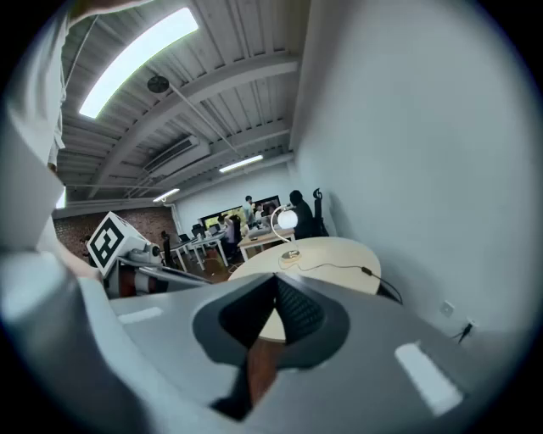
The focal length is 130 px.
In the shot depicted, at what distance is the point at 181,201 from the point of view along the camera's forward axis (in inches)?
179.74

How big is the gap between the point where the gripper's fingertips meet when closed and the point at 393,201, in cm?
106.8

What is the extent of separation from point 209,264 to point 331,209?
3.276 m

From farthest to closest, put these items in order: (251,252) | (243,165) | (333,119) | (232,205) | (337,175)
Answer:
1. (232,205)
2. (243,165)
3. (251,252)
4. (337,175)
5. (333,119)

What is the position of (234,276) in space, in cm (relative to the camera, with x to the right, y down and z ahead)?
(-28.6, 47.1, 85.7)

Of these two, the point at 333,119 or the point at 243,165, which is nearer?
the point at 333,119

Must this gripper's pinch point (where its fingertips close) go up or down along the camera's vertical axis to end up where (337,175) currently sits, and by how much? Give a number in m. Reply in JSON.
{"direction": "up", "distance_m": 0.520}

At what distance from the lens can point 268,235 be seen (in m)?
1.753

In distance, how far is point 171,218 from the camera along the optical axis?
4.699 m

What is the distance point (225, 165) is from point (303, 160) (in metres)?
2.736

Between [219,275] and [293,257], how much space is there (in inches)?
87.23

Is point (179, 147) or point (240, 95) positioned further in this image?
point (179, 147)

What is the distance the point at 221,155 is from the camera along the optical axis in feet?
11.181

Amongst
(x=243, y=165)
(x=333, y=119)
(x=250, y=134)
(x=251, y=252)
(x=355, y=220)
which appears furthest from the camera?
(x=243, y=165)

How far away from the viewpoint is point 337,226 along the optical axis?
76.38 inches

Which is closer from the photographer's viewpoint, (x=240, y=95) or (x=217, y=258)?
(x=240, y=95)

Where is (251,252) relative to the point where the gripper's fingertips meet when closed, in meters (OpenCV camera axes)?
(-0.595, 1.029, 3.257)

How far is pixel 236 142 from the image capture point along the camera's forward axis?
8.660 feet

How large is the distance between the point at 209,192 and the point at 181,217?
1724mm

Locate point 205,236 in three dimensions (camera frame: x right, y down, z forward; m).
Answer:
(-1.836, 0.663, 3.192)

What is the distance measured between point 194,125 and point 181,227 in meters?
4.331

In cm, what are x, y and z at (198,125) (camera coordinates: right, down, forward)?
(-142.9, -165.6, 193.7)

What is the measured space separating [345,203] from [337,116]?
3.296 feet

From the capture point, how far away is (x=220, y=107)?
5.614ft

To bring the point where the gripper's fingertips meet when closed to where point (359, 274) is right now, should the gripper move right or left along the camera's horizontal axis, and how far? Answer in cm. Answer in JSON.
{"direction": "right", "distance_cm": 42.6}

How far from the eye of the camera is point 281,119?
2.547m

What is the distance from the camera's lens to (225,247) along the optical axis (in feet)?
9.727
